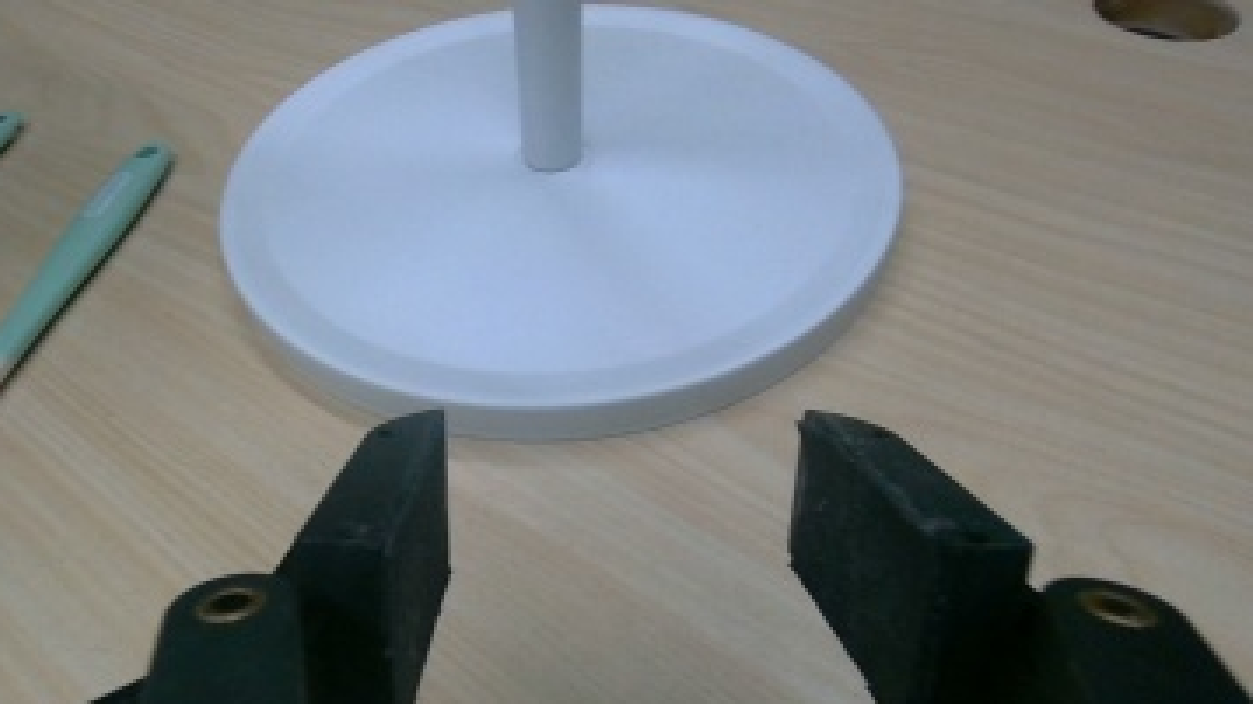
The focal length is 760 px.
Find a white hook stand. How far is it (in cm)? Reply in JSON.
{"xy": [579, 299], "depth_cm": 20.0}
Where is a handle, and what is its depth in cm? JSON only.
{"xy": [99, 225], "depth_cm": 23.9}
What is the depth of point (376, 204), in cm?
23.2
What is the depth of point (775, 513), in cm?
16.9
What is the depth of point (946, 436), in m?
0.18
